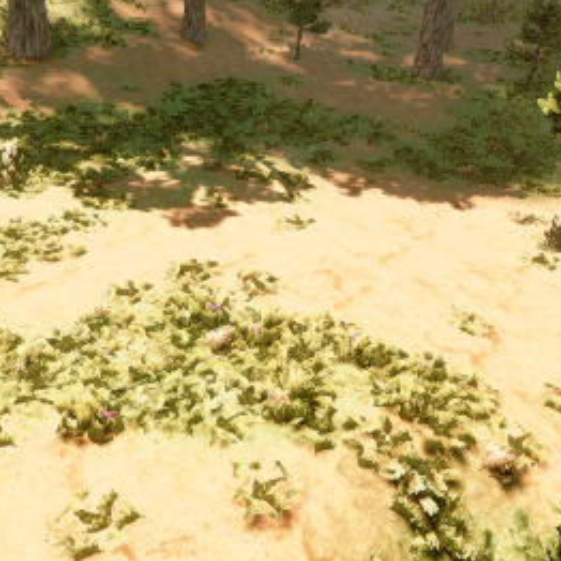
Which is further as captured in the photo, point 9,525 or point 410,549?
point 410,549

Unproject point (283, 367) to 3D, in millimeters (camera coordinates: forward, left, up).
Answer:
(8593, -30, -1127)

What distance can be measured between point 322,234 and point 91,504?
753 cm

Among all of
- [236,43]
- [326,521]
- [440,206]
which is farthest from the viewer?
[236,43]

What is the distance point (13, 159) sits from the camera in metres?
15.2

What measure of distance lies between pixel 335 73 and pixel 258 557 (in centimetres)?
2033

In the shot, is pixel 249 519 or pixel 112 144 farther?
pixel 112 144

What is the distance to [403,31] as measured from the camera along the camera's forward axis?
1223 inches

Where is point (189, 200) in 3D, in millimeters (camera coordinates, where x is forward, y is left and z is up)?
(14115, 1873, 1573)

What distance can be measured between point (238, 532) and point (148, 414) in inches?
70.5

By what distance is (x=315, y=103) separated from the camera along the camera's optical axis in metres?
21.4

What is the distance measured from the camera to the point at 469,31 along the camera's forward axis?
31.0 metres

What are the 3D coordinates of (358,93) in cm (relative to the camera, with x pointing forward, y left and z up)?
(2298, -251, 598)

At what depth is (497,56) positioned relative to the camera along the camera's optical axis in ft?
90.6

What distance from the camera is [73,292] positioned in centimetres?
1024

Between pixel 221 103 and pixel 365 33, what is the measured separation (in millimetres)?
12238

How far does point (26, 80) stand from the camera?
18633 mm

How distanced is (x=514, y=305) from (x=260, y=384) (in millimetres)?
5720

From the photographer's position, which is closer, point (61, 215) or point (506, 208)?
point (61, 215)

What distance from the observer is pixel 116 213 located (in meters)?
13.3

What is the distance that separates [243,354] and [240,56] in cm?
1680

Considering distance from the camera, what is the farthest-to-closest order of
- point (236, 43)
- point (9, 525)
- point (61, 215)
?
point (236, 43) > point (61, 215) > point (9, 525)

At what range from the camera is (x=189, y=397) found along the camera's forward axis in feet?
25.7
